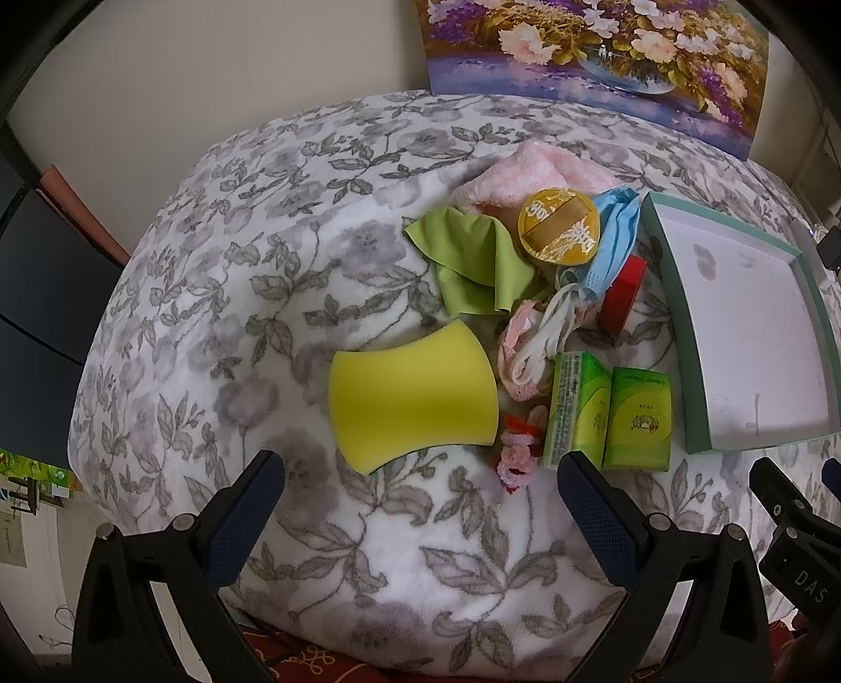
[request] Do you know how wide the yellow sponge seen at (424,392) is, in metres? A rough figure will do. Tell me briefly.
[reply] Maybe 0.06 m.
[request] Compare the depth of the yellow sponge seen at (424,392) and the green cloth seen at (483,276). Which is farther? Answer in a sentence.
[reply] It's the green cloth.
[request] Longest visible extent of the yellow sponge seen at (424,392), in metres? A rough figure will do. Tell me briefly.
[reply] Estimated 0.10 m.
